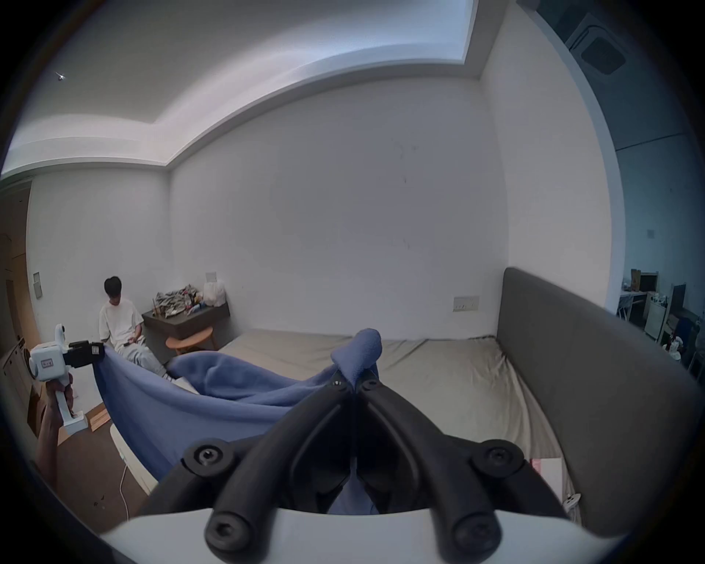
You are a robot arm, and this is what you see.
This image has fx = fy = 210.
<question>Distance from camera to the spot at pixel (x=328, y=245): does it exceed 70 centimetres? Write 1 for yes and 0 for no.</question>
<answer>1</answer>
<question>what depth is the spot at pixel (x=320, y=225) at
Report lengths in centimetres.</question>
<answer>138.4 centimetres</answer>
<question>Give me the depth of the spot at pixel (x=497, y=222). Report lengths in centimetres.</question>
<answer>108.8 centimetres</answer>
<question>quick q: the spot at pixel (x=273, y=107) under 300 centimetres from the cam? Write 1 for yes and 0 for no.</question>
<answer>1</answer>
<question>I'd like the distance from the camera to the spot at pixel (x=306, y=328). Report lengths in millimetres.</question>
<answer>1601 millimetres</answer>
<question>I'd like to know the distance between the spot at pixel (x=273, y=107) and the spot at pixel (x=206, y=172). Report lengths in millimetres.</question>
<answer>928 millimetres</answer>
